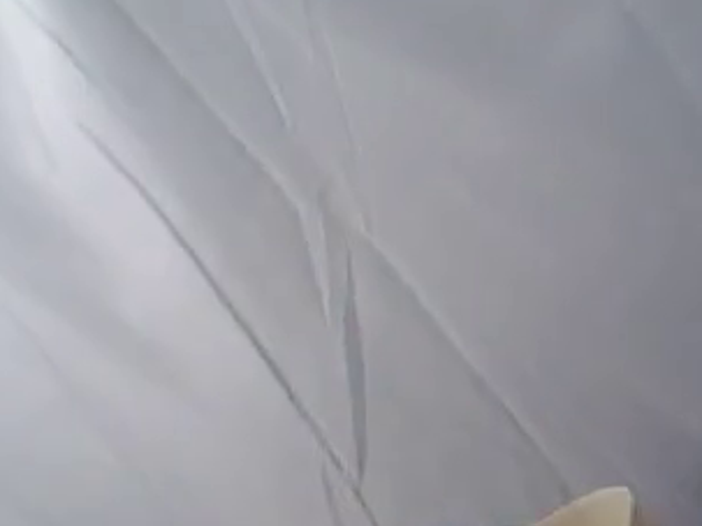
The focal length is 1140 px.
How much further away from here is point column 353, row 381 than point column 659, row 147, in centimetres?
12.5
Distance, point column 452, row 390 to point column 371, row 404, in centimetres?
6.7
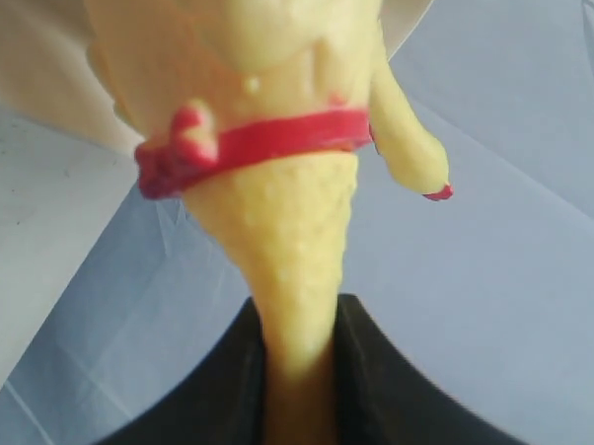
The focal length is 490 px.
Distance, point column 556, row 77 to point column 141, row 34, in centimetres?
44.8
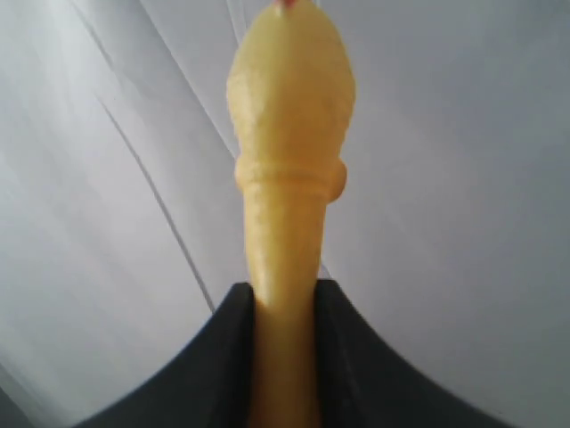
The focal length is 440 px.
Distance, point column 206, row 415 to point column 201, row 131, in centimetres?
35.6
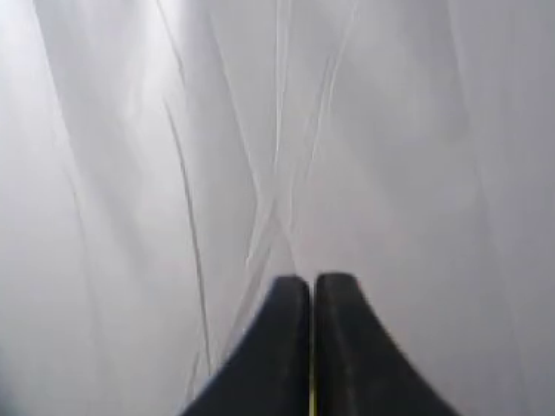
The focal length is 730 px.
Distance, point column 141, row 111 to point column 181, row 131, in centimetres?
6.2
